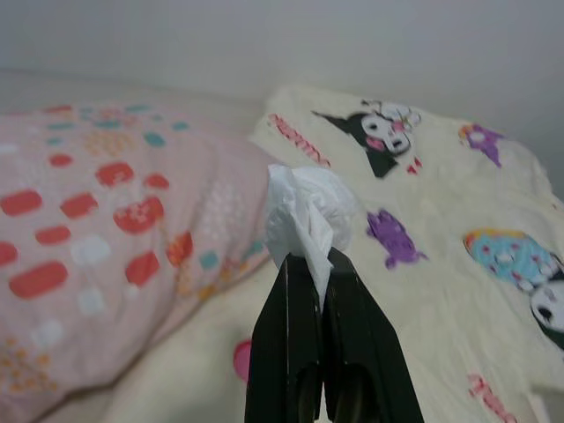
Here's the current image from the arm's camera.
How far does the camera sit from the point at (91, 317)? Roughly is fine. Answer in a sentence. Answer: The point at (91, 317) has a depth from the camera of 28 centimetres.
Work out how far the point at (33, 253) is from the camera's viewpoint. Roughly is fine. Answer in a sentence. Answer: The camera sees the point at (33, 253) at a depth of 28 centimetres.
How much deeper does the point at (212, 68) sit in the image than the point at (167, 159)? Roughly is fine. Answer in a sentence. Answer: The depth of the point at (212, 68) exceeds that of the point at (167, 159) by 43 centimetres.
i need the depth for the point at (477, 335)
Roughly is fine. Answer in a sentence. Answer: From where the picture was taken, the point at (477, 335) is about 46 centimetres away.
How much distance separates the camera from the point at (329, 190)? Roughly is fine. Answer in a sentence. Answer: The point at (329, 190) lies at roughly 12 centimetres from the camera.
What's the z-distance of the point at (165, 381) from the camera? Roughly is fine. Answer in a sentence. Answer: The point at (165, 381) sits 32 centimetres from the camera.
